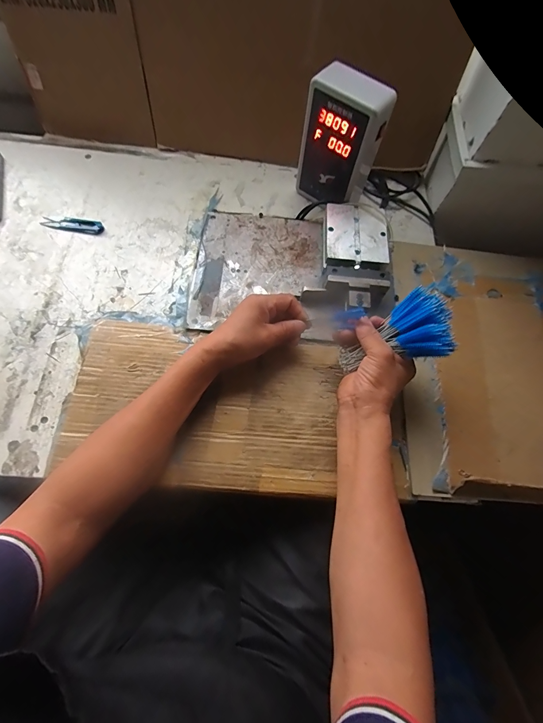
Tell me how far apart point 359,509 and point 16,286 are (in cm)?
57.1

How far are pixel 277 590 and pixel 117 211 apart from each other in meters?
0.645

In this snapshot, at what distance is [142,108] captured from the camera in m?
0.581

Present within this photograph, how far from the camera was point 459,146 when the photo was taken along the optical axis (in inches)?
19.82

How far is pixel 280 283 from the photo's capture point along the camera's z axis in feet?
1.656

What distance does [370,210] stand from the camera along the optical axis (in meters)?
0.523

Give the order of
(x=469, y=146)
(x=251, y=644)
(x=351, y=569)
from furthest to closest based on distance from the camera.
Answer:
(x=469, y=146) > (x=251, y=644) > (x=351, y=569)

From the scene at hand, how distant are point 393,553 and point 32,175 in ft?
2.607

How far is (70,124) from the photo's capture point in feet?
2.013

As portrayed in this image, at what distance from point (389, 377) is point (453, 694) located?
779mm

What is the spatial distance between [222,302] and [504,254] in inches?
20.52

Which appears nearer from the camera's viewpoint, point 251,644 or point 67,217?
point 251,644

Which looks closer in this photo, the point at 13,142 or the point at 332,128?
the point at 332,128

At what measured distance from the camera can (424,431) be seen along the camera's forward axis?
0.438 metres

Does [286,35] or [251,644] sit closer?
[251,644]

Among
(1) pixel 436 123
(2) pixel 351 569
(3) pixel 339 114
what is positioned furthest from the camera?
(1) pixel 436 123

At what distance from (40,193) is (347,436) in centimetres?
64.9

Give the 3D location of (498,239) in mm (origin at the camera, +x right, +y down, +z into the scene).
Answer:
(409, -219, 573)

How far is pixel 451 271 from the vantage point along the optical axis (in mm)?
542

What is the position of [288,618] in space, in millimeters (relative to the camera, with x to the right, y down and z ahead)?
(21, 319, 395)

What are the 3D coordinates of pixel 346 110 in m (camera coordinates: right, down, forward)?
(0.102, -0.344, 0.436)

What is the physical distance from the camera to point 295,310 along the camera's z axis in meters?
0.425

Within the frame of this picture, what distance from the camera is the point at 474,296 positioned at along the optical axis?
525 millimetres
